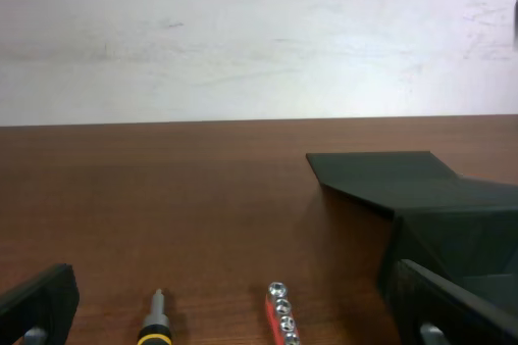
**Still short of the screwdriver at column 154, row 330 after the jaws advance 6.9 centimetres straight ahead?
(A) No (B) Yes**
(B) Yes

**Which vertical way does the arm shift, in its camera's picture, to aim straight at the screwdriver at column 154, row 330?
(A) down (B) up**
(A) down

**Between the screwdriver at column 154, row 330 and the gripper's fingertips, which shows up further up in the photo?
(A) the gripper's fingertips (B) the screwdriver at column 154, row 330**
(A) the gripper's fingertips

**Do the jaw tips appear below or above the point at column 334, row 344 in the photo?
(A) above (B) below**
(A) above

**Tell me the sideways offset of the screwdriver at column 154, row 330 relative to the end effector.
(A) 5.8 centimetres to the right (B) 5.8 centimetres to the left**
(B) 5.8 centimetres to the left

